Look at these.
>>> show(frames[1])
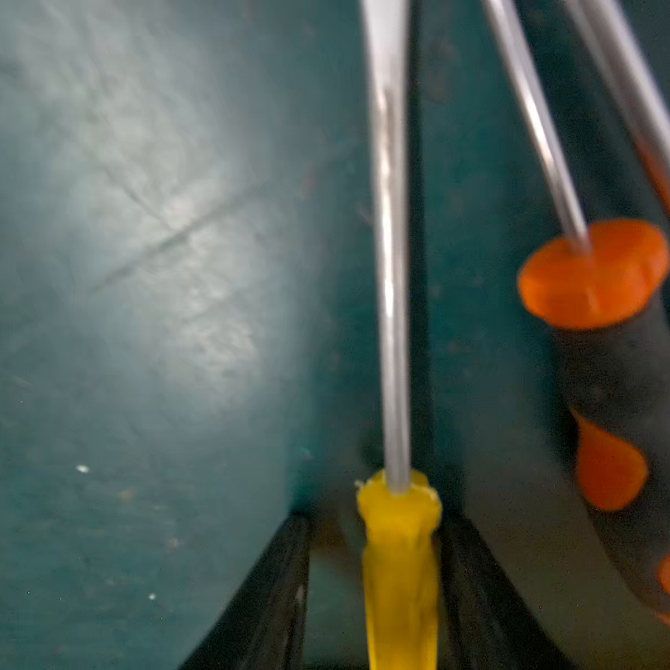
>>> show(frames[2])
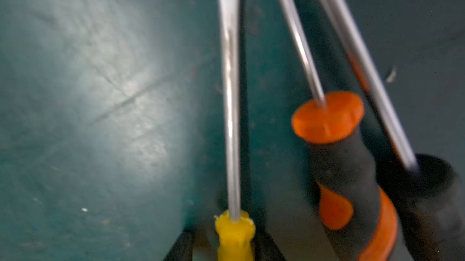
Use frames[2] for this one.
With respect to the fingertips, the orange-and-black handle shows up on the right side of the frame.
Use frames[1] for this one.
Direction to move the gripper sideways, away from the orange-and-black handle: left.
